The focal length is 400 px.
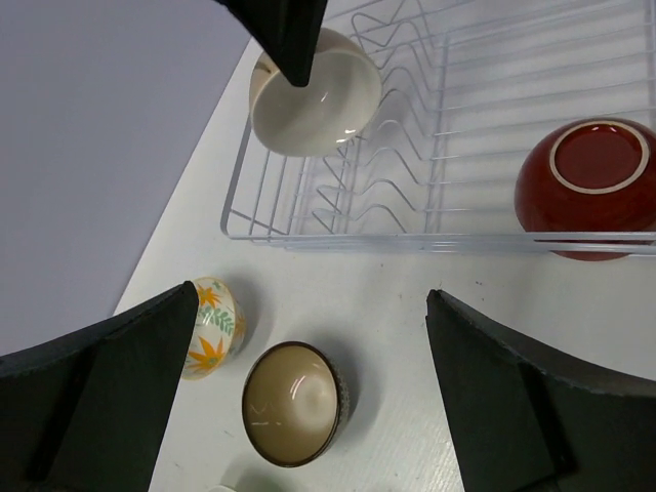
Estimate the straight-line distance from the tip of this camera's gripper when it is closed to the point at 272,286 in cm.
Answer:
36.6

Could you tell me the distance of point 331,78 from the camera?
348 mm

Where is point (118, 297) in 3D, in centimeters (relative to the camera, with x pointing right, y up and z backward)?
(-34.3, -8.1, -65.6)

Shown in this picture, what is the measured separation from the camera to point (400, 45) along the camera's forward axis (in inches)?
20.65

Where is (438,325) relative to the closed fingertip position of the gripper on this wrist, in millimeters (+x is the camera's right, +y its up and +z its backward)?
(44, -8, 14)

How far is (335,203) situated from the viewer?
1.635ft

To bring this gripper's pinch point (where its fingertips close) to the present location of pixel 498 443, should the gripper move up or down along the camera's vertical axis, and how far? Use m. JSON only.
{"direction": "down", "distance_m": 0.025}

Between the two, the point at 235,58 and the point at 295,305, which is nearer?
the point at 295,305

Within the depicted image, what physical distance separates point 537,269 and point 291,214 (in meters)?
0.29

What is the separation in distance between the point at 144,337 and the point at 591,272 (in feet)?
1.18

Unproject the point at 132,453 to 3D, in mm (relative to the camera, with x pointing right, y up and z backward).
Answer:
(-50, -53, -102)

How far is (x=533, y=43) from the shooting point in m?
0.43

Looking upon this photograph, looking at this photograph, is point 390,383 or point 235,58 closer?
point 390,383

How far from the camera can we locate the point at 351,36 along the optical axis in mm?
577

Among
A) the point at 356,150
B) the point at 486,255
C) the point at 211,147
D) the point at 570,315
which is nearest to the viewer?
the point at 570,315

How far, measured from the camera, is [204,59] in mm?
654

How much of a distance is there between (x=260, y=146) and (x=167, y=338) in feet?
1.69

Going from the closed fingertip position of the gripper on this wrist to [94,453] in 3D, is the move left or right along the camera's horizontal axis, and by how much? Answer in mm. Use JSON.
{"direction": "left", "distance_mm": 44}

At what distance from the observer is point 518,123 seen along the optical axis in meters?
0.41

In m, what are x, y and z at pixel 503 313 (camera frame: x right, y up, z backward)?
(0.162, -0.059, -0.365)

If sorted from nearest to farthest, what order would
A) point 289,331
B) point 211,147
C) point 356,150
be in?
point 289,331 < point 356,150 < point 211,147

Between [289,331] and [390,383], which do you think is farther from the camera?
[289,331]

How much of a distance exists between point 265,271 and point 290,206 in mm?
92

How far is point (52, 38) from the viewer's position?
0.49 m

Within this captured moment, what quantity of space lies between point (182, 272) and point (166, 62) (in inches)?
12.67

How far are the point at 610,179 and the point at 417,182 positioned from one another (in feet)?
0.65

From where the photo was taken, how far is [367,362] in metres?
0.41
